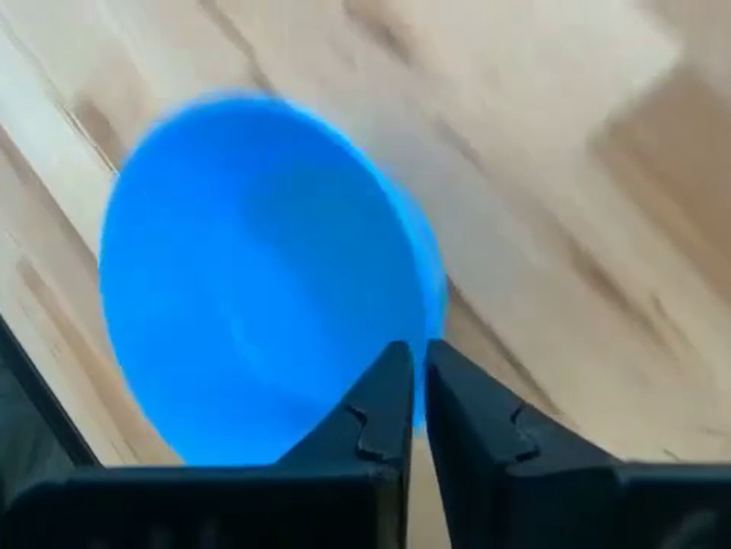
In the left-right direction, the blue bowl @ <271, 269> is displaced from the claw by 4.6 cm to the left.
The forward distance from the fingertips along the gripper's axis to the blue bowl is 6.6 cm.
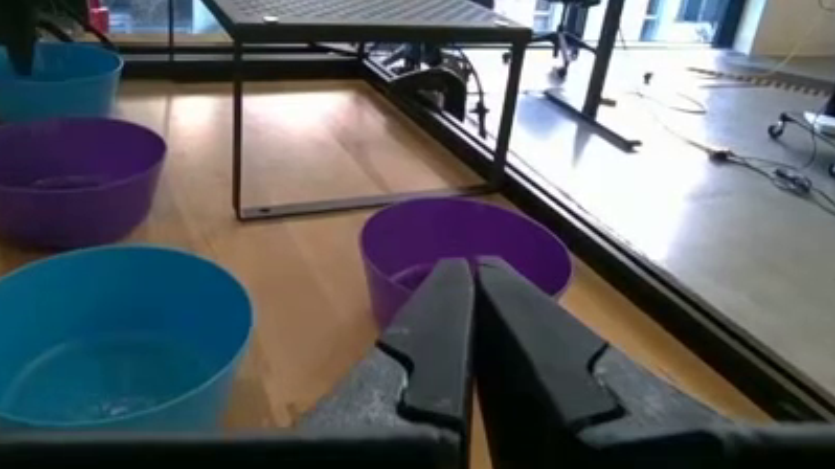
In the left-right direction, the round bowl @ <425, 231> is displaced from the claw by 0.2 cm to the left.
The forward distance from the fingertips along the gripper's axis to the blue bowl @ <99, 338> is 18.1 cm.
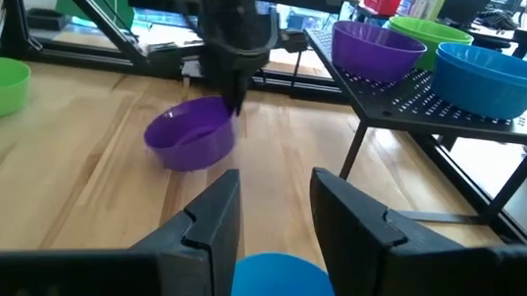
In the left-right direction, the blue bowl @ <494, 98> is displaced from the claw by 24.5 cm to the right.
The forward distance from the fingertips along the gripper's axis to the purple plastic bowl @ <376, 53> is 27.8 cm.
